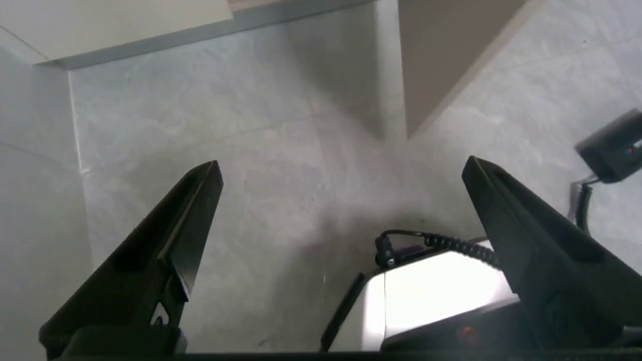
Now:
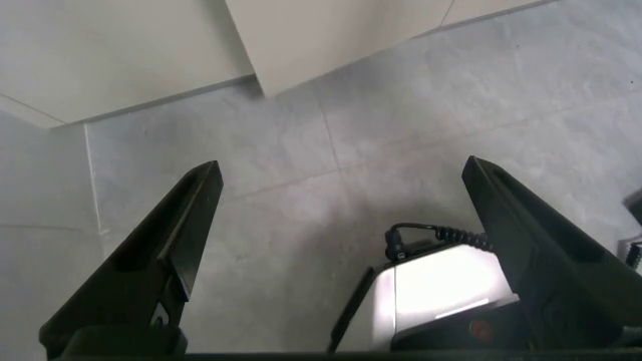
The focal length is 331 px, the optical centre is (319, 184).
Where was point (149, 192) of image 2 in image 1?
[131, 134]
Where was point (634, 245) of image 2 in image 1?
[585, 185]
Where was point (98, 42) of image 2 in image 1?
out of view
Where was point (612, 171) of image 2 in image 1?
[566, 120]
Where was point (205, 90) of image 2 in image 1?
[185, 38]
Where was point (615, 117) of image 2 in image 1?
[569, 72]
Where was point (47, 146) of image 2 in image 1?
[30, 80]
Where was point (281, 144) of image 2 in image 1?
[258, 91]
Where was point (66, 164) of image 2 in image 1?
[49, 102]
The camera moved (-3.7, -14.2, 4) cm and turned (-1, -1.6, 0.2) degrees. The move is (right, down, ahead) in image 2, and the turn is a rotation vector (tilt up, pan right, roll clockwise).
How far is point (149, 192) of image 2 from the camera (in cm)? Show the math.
In image 1: (131, 134)
Lens distortion: small
Corrected for the turn = (131, 134) rotated by (1, 1.6, -0.2) degrees = (142, 130)
Disparity in y = 130 - 192 = -62 px
Pixels from centre = 130 - 184 = -54 px
Depth = (focal length * move down - pixels from centre * move ahead) / disparity = (331 * (-14.2) - (-54) * 4) / (-62) = (-4700.2 - (-216)) / (-62) = -4484.2 / (-62) = 72.3 cm
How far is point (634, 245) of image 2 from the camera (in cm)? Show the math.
In image 1: (585, 185)
Lens distortion: small
Corrected for the turn = (585, 185) rotated by (1, 1.6, -0.2) degrees = (601, 178)
Disparity in y = 178 - 245 = -67 px
Pixels from centre = 178 - 184 = -6 px
Depth = (focal length * move down - pixels from centre * move ahead) / disparity = (331 * (-14.2) - (-6) * 4) / (-67) = (-4700.2 - (-24)) / (-67) = -4676.2 / (-67) = 69.8 cm
